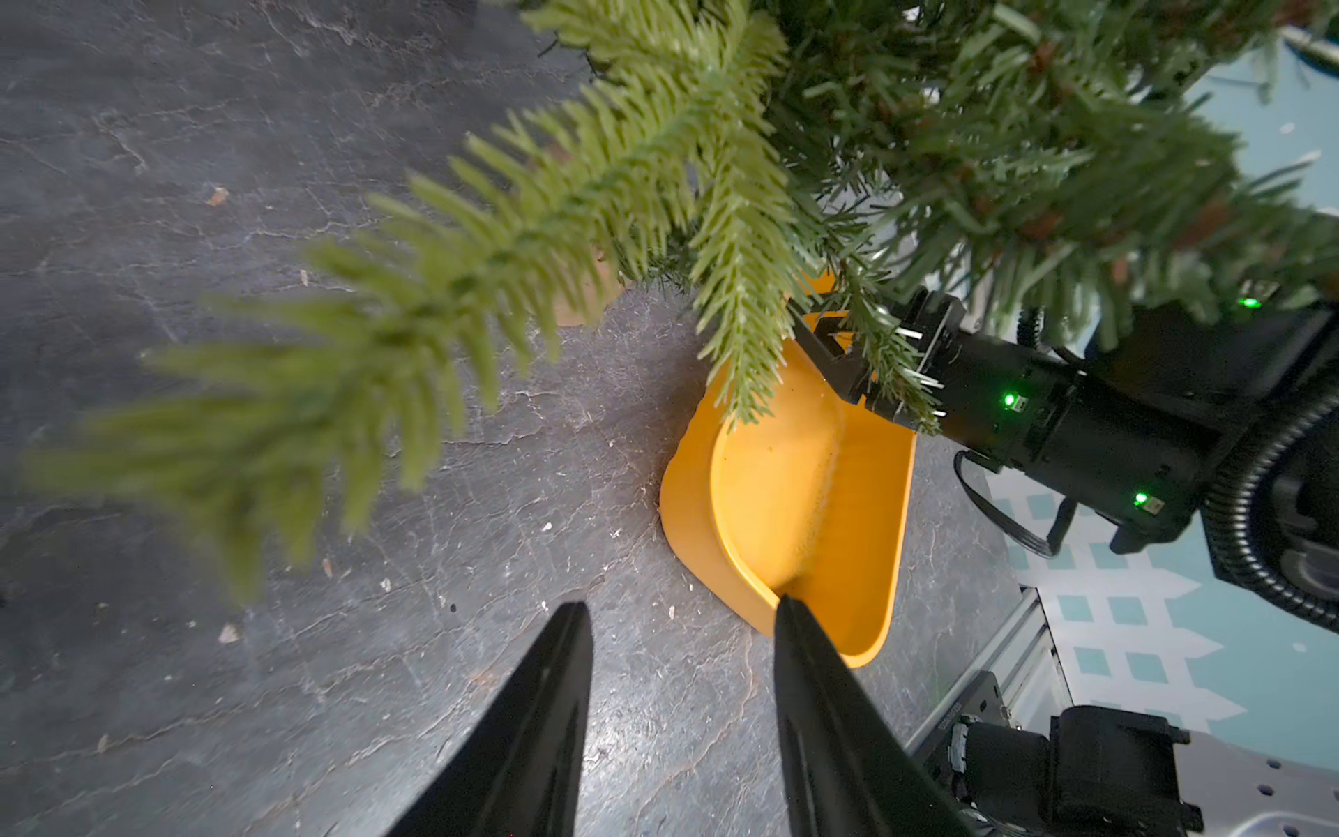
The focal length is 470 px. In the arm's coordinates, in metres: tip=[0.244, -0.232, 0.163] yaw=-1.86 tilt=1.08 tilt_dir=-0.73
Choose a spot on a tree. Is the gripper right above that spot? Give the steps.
Tree: pixel (755, 109)
Spot straight below the gripper: (455, 660)
Offset right in the image ~ -0.011 m, ignoring height (the point only appears right of the landing spot because of the viewpoint)
Offset up in the image ~ 0.105 m
Image right, in the arm's axes = (cos(yaw), sin(yaw)) = (cos(-1.86), sin(-1.86)) = (-0.285, -0.958)
Image up, in the arm's axes = (-sin(yaw), cos(yaw)) = (0.958, -0.285)
Move = offset right * image right + offset up * image up = -0.011 * (-0.285, -0.958) + 0.105 * (0.958, -0.285) = (0.104, -0.019) m
New position = tip + move = (0.244, -0.232) + (0.104, -0.019) = (0.348, -0.251) m
Distance to move = sqrt(0.104**2 + (-0.019)**2) = 0.106 m
Lined up (within 0.02 m)? 0.106 >= 0.02, so no
